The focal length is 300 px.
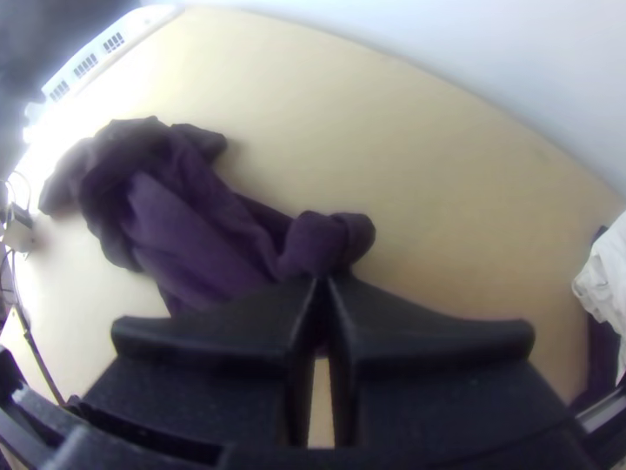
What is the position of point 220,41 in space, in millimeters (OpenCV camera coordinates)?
(-196, -387, 495)

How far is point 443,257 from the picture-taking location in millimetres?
303

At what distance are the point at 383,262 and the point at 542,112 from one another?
424mm

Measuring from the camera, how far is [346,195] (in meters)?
0.340

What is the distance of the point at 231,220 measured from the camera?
287 mm

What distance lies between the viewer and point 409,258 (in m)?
0.307

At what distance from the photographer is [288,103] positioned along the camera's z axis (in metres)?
0.403

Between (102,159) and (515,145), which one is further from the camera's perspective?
(515,145)

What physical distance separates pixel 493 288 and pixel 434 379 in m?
0.304

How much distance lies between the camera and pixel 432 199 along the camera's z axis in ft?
1.076

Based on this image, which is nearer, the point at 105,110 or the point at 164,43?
the point at 105,110

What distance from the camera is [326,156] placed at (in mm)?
363

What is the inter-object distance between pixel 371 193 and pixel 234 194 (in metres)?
0.155

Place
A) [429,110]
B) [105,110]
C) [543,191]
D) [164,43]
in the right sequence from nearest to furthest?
[543,191] < [429,110] < [105,110] < [164,43]

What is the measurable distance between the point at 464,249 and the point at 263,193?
0.241 m

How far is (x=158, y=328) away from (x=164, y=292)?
27.7 cm

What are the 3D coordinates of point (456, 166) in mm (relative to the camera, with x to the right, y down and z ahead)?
(182, -83, 341)

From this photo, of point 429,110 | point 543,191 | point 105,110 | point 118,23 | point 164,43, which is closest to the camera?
point 543,191

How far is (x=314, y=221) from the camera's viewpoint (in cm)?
11.0

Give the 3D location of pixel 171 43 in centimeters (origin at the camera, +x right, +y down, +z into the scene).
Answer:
(-32.9, -42.0, 51.9)

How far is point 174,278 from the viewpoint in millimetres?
265

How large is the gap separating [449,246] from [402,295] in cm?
7.6
